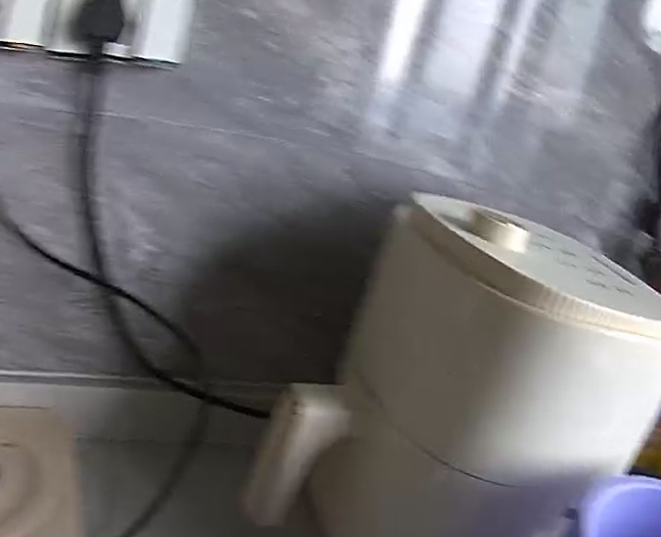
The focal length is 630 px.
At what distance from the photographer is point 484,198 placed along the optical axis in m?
0.548

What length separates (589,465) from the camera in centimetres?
36.5

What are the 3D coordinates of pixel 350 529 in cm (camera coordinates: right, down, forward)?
(1.6, 18.0, 41.1)

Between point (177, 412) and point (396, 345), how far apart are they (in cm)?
21.3

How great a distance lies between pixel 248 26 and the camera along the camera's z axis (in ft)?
1.374

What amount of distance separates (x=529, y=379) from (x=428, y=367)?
64mm

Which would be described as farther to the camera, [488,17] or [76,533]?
[488,17]

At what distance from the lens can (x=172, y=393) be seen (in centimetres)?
49.7

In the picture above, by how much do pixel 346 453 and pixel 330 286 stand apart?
15.5 centimetres

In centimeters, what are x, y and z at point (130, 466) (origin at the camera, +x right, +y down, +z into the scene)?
(-15.9, 15.4, 46.3)

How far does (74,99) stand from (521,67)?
35.5 centimetres

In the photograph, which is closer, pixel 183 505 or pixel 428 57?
pixel 183 505

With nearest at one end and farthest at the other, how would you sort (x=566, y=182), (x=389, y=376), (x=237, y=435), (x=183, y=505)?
(x=389, y=376) < (x=183, y=505) < (x=237, y=435) < (x=566, y=182)

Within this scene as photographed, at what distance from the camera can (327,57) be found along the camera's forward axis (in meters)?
0.448

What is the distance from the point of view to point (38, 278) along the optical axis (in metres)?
0.431

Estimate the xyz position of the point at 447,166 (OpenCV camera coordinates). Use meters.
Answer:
(0.098, -0.088, 0.522)

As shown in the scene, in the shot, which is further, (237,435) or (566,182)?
(566,182)

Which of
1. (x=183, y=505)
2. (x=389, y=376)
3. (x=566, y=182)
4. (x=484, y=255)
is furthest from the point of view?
(x=566, y=182)

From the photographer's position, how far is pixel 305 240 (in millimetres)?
503

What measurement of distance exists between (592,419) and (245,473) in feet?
0.940

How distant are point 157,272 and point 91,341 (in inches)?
3.05

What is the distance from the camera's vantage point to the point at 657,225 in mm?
617

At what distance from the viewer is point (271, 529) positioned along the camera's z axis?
0.443 metres
